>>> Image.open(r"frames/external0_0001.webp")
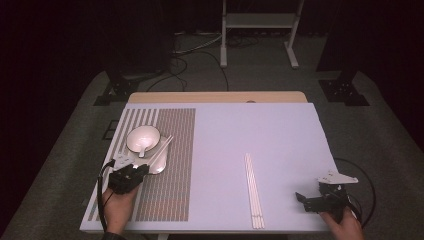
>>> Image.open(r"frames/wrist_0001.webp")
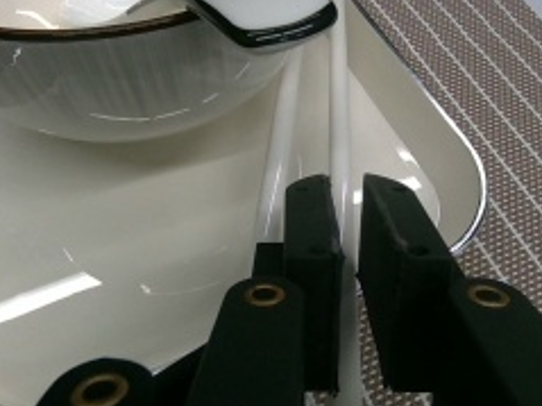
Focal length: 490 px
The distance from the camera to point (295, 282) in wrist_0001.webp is 3.0 in.
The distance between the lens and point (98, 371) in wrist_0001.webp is 2.4 in.
